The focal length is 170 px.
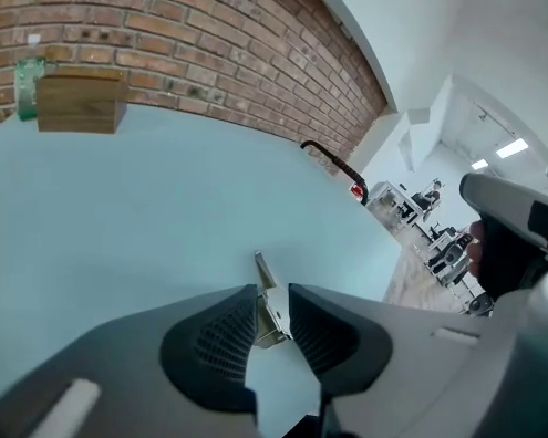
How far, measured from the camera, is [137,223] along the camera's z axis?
0.176 meters

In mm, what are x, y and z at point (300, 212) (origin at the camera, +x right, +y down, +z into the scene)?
(62, -14, 385)

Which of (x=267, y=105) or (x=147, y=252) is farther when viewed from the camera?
(x=267, y=105)

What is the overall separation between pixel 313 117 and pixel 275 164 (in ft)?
1.923

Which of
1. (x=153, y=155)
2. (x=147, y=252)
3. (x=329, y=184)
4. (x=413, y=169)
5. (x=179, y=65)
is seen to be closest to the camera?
(x=147, y=252)

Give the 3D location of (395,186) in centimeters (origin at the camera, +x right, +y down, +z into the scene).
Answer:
(257.2, -64.4, 302.4)

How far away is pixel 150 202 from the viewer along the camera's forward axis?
0.205m

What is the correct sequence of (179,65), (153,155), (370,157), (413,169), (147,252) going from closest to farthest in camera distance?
(147,252), (153,155), (179,65), (370,157), (413,169)

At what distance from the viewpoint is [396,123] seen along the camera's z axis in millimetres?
1124

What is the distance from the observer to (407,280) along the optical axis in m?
2.143

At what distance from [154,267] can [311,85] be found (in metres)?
0.949

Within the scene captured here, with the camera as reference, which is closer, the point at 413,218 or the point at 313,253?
the point at 313,253

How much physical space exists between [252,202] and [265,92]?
1.908 ft

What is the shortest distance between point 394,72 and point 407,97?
1.539ft

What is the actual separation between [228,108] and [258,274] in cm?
65.4

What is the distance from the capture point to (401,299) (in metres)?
1.754

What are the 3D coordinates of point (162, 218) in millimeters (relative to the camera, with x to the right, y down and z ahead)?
(-151, 2, 201)

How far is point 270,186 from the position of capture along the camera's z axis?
1.327ft

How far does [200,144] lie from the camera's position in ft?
1.273

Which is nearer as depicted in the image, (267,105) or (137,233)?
(137,233)

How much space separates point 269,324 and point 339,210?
0.423m

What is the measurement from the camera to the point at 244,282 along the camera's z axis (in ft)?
0.664

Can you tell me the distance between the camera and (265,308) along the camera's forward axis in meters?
0.177
